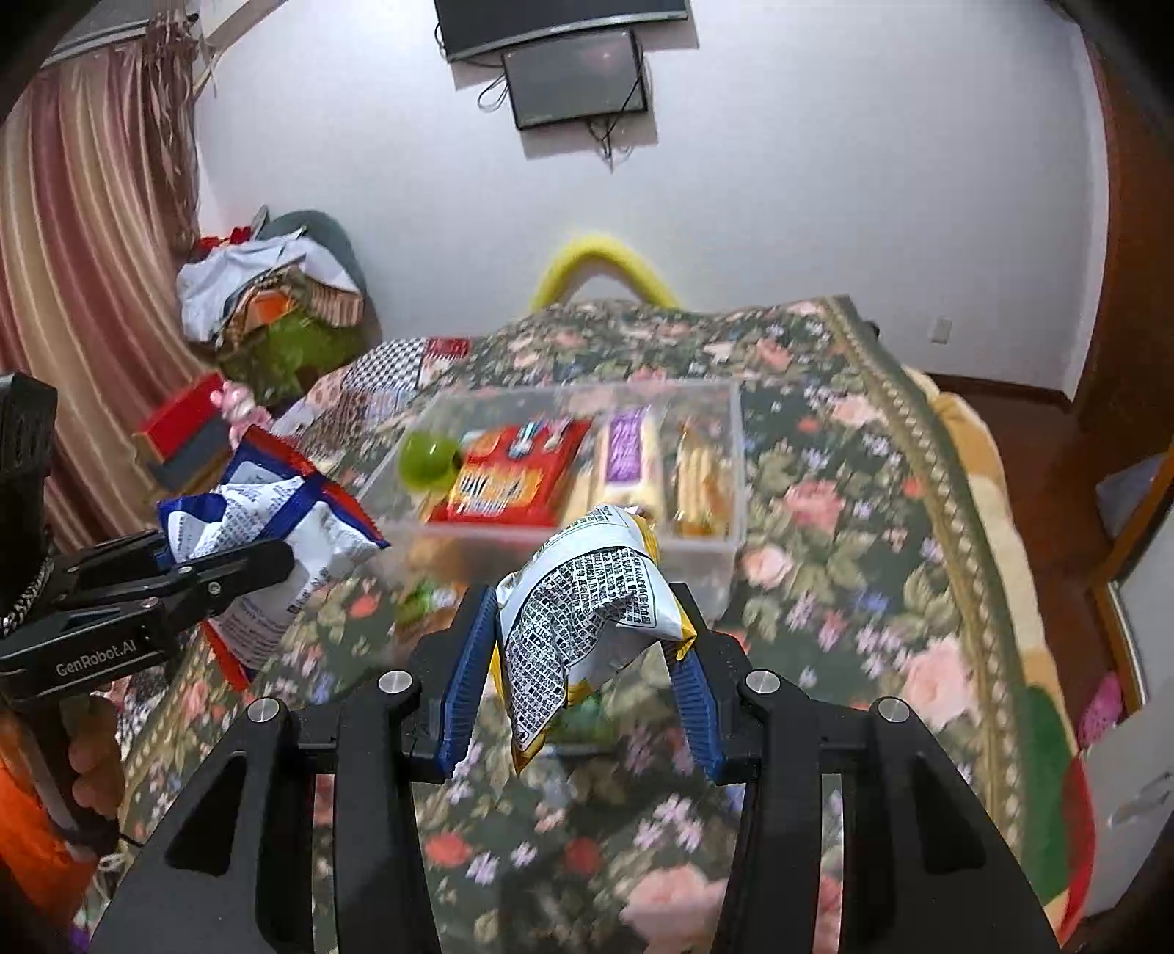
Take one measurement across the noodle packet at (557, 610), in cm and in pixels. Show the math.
True span ≈ 3.5 cm
Opposite edges: (526, 566), (606, 681)
Span in pixels = √((606 - 526)² + (681 - 566)²) = 140 px
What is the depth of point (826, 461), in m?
0.329
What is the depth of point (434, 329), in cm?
162.8
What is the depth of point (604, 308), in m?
0.742
